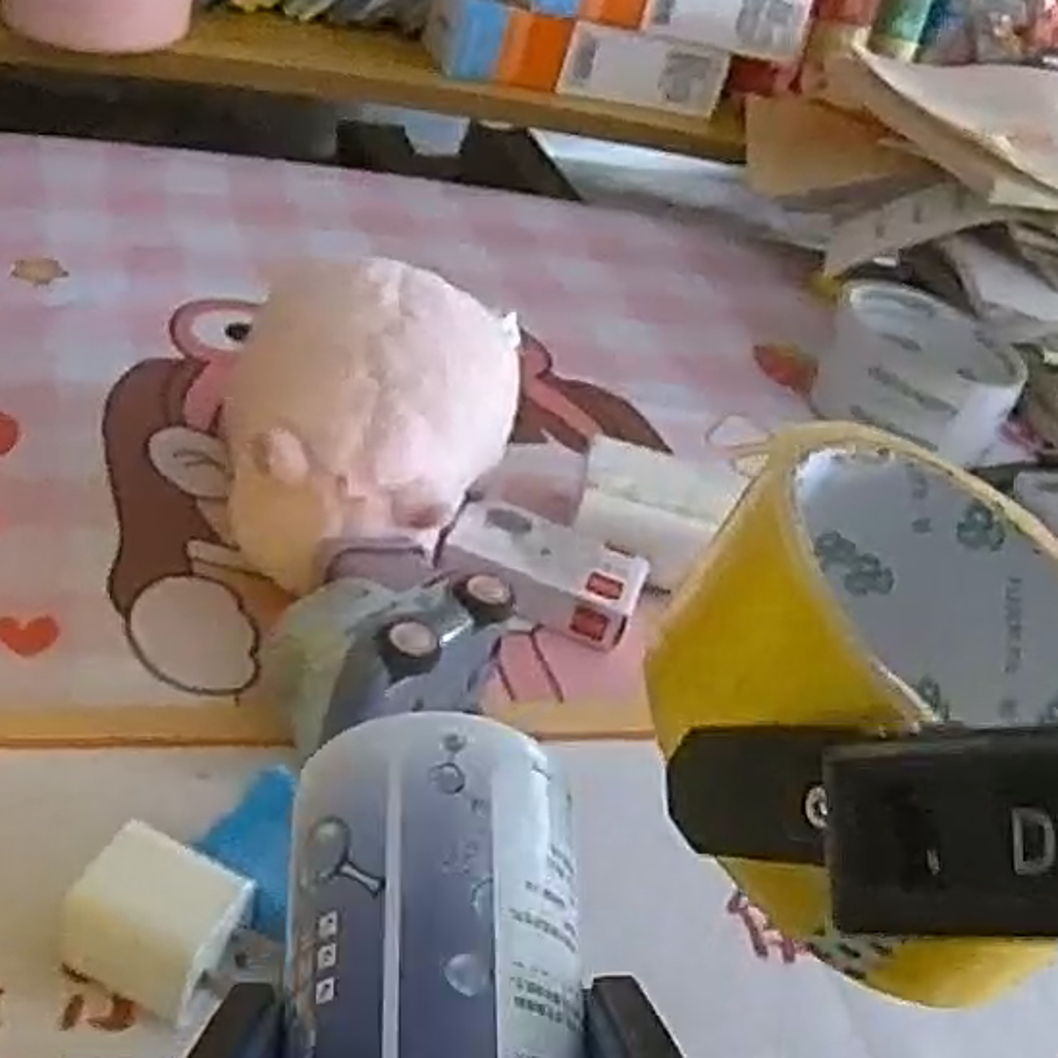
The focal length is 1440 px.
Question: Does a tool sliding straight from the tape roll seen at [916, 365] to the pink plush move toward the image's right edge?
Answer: no

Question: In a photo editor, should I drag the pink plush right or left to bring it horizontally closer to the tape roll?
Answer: right

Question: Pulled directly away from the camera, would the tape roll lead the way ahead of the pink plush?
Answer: yes

